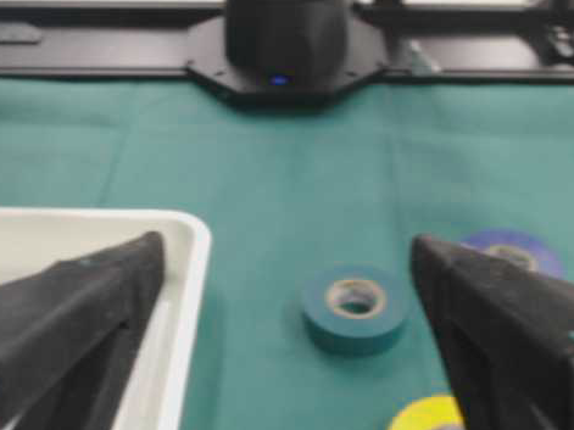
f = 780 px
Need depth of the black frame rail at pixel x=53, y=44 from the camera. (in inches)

Maybe 34.2 inches.

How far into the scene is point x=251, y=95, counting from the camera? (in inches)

Somewhere near 29.6 inches.

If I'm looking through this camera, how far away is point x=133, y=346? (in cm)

I'd estimate 14.5 centimetres.

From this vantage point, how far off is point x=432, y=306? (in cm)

It's roughly 16.2 centimetres from the lens.

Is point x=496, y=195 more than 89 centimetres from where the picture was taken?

No.

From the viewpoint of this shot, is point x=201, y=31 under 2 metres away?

Yes.

